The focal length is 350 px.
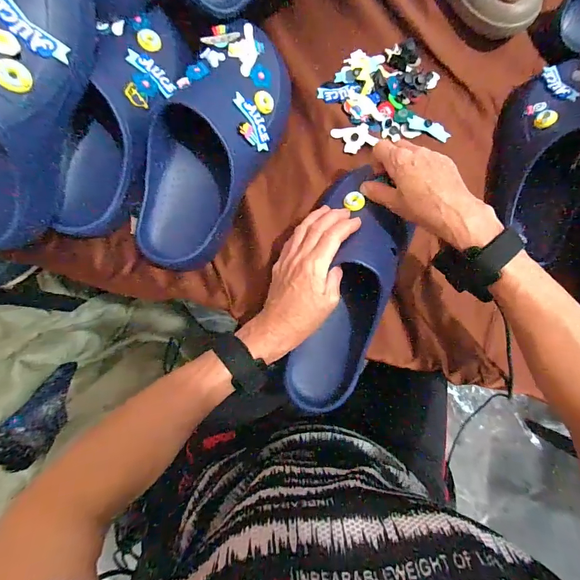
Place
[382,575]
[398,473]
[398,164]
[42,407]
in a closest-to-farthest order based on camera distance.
1. [382,575]
2. [398,164]
3. [398,473]
4. [42,407]

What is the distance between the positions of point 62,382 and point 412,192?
0.911 metres

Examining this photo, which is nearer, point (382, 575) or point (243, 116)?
point (382, 575)

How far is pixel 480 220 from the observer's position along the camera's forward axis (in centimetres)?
28.6

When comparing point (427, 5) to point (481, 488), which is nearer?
point (427, 5)

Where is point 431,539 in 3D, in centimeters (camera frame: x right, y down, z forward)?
(9.7, 16.5, 22.4)

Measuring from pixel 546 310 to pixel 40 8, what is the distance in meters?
0.494

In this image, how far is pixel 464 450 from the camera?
0.954m

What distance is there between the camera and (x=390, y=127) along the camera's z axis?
0.446 meters

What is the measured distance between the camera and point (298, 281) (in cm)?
34.0

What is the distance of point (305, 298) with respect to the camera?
33.9cm

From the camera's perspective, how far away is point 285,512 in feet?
0.828

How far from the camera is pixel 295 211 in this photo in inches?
17.83

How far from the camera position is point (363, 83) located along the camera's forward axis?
44.1cm

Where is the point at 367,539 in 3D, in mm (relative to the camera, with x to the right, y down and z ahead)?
(55, 167, 233)

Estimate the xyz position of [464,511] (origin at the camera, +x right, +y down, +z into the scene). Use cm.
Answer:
(49.9, 62.0, 93.7)

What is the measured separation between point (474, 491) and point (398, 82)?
1071 mm

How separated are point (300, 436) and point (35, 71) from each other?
45.4 centimetres

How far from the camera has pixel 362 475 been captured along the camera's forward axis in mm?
320

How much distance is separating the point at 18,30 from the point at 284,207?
0.921 ft

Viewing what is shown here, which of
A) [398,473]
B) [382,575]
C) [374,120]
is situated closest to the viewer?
[382,575]

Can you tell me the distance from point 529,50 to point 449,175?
1.076 feet

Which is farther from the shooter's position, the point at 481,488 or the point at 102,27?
the point at 481,488
